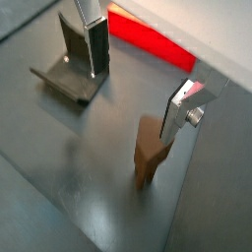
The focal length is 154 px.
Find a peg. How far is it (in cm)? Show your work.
Position in the image: (149, 41)
Edge pixels: (108, 16), (193, 65)
Size in the image = √((193 − 108)² + (65 − 16)²) = 98 px
True size ≈ 22.5 cm
Distance = focal length × true size / size in the image = 154 × 22.5 / 98 = 35.4 cm
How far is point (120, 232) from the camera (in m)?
0.22
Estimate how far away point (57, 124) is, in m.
0.29
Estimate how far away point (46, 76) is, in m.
0.29
